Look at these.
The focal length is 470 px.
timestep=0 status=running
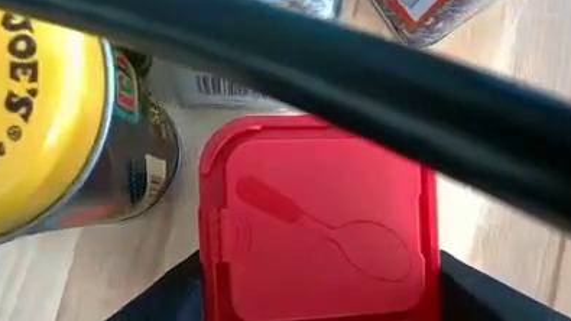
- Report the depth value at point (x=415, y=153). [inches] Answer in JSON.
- {"answer_in": 1.4}
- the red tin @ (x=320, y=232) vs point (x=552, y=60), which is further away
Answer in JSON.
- {"answer": "point (x=552, y=60)"}
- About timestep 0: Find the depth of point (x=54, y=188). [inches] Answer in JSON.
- {"answer_in": 2.5}
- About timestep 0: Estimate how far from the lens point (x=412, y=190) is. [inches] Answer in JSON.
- {"answer_in": 3.3}
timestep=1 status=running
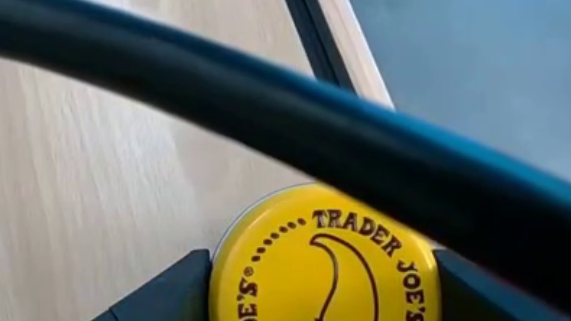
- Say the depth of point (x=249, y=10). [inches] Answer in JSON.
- {"answer_in": 8.9}
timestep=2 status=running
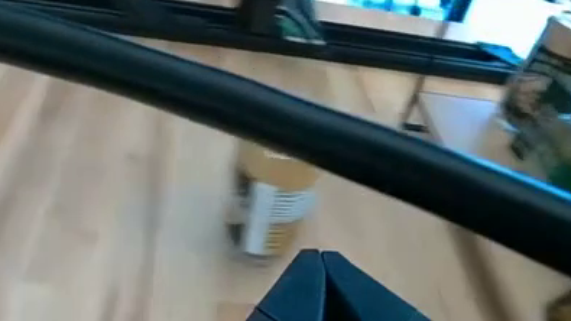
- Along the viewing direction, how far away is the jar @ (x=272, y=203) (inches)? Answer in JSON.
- {"answer_in": 12.1}
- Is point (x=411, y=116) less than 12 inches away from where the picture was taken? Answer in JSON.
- {"answer": false}
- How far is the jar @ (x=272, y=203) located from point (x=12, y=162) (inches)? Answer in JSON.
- {"answer_in": 9.3}
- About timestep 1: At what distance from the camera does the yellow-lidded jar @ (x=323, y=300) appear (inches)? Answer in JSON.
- {"answer_in": 3.4}
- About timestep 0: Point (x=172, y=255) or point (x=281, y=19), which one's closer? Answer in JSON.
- {"answer": "point (x=281, y=19)"}
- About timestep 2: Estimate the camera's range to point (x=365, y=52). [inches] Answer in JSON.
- {"answer_in": 24.7}
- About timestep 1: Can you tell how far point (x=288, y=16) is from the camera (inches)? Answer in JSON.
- {"answer_in": 8.9}
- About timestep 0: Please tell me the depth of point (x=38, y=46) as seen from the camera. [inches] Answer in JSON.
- {"answer_in": 2.3}
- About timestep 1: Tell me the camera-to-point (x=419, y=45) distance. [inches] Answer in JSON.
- {"answer_in": 43.3}
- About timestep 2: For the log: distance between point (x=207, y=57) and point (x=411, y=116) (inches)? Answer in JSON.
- {"answer_in": 10.0}
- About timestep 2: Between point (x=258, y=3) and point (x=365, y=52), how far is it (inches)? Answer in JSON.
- {"answer_in": 6.1}
